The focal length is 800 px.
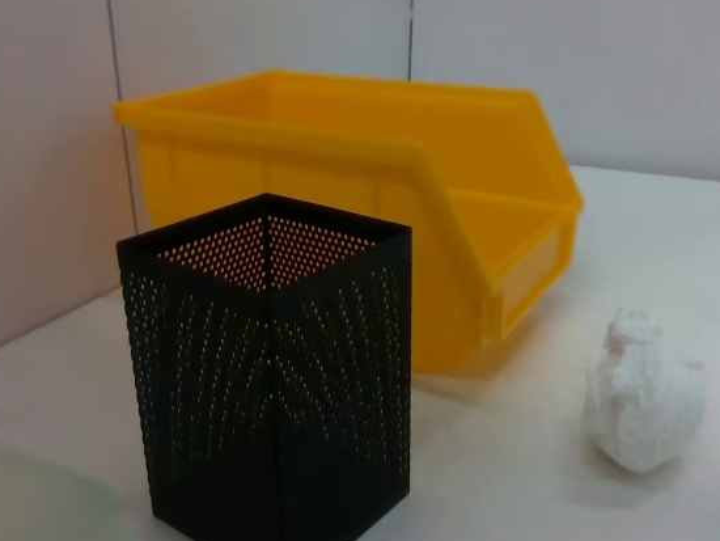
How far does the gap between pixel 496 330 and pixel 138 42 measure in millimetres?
275

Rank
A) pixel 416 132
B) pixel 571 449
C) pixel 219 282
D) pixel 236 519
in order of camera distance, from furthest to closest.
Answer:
pixel 416 132 → pixel 571 449 → pixel 236 519 → pixel 219 282

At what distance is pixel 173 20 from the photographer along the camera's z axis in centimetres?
49.6

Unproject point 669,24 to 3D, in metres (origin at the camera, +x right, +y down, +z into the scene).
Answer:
(0.264, -0.210, 0.693)

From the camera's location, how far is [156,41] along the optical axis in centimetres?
48.6

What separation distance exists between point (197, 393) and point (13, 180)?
0.221 metres

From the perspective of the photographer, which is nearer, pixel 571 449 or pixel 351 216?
pixel 351 216

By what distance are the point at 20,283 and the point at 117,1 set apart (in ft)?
0.547

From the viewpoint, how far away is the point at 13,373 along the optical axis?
0.402m

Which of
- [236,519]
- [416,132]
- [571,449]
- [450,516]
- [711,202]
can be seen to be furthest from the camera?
[711,202]

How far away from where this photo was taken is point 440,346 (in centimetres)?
37.4

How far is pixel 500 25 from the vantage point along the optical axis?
750 mm

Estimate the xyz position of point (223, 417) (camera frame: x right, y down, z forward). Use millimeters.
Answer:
(-43, 46, 251)

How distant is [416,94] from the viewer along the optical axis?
468 millimetres

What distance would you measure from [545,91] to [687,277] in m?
0.302

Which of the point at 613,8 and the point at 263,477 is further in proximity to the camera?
the point at 613,8

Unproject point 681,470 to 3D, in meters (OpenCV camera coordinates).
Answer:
(0.130, 0.081, 0.325)

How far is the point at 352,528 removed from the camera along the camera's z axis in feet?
0.933

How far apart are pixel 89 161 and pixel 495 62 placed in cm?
43.7

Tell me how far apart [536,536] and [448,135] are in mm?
247

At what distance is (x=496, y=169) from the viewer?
0.457 m

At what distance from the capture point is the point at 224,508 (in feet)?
0.879

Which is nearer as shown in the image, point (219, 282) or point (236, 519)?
point (219, 282)
